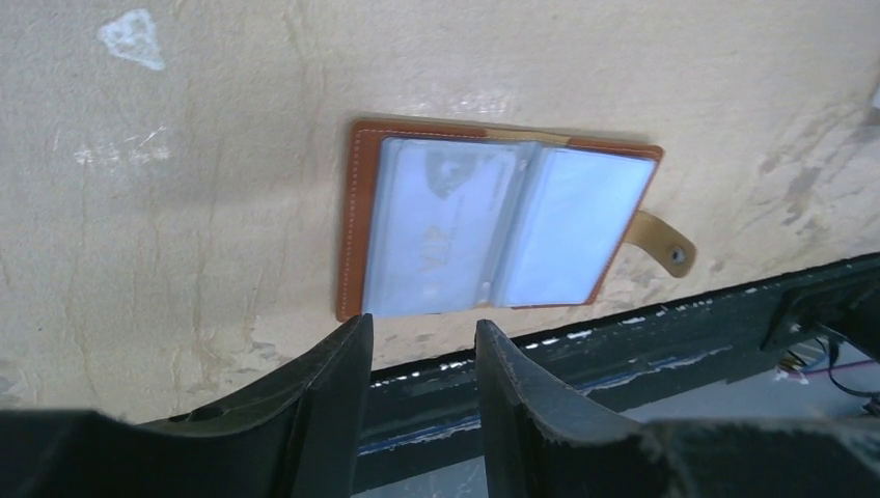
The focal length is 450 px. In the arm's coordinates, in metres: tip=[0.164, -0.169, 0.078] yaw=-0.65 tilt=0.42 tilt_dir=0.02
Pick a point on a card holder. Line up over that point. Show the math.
Card holder: at (498, 228)
Where the gripper would land: (381, 234)
Gap right in the picture ≈ 0.057 m
Gap up in the picture ≈ -0.008 m
Picture right, in the arm's axes = (cos(yaw), sin(yaw)) = (cos(-0.65), sin(-0.65)) = (0.796, -0.605)
Picture up, in the arm's axes = (-sin(yaw), cos(yaw)) = (0.605, 0.796)
Move = gap right * picture right + gap up * picture up = 0.057 * (0.796, -0.605) + (-0.008) * (0.605, 0.796) = (0.041, -0.041) m
Goal = tip + move = (0.164, -0.169) + (0.041, -0.041) = (0.205, -0.210) m
Length of the move = sqrt(0.041^2 + (-0.041)^2) = 0.058 m
Lined up already (within 0.02 m)? 0.058 >= 0.02, so no
